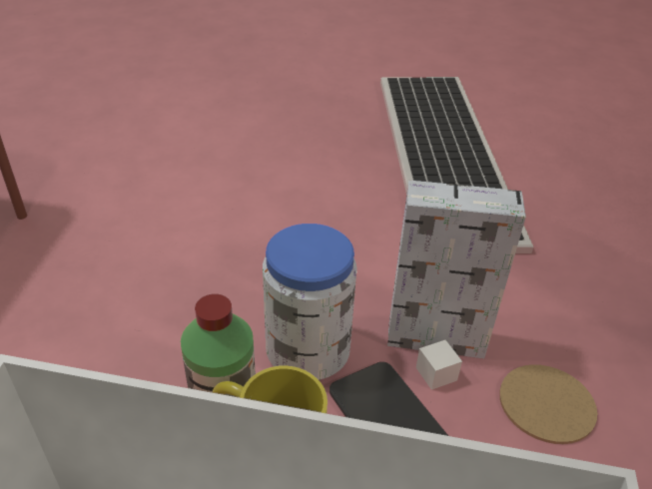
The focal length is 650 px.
Determine whether the bottle near x=217, y=345 is positioned at a distance of less than 90 centimeters from the camera. Write 1 for yes and 0 for no.
=> 1
In this picture, how far from the camera is the coaster near x=548, y=404?
=> 61.7 centimeters
Is pixel x=573, y=399 or pixel x=551, y=100 the nearer one?
=> pixel x=573, y=399
depth from camera for the box near x=453, y=264
=> 58.6 centimeters
Order the cube near x=438, y=364 and pixel x=641, y=65 by distance to the camera: which is closest?
=> the cube near x=438, y=364
